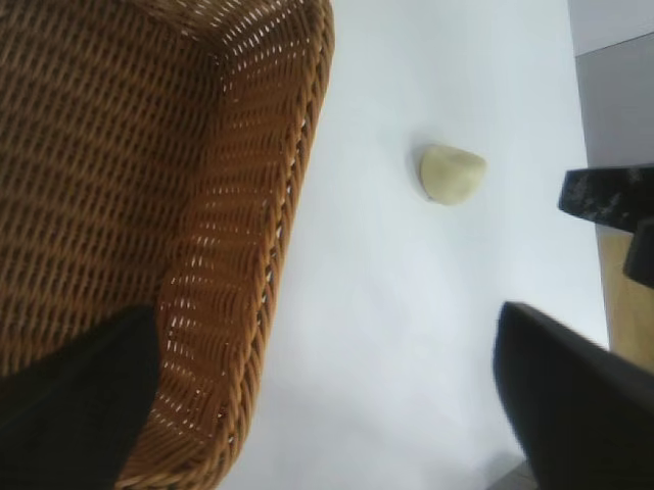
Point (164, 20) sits 32.4 cm from the camera.
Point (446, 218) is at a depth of 51.6 cm.
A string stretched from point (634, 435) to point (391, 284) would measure 39.1 cm.
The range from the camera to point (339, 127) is 42.9 cm.
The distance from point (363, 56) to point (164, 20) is 17.9 cm.
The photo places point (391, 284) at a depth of 46.4 cm.
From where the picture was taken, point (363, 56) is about 44.7 cm away.
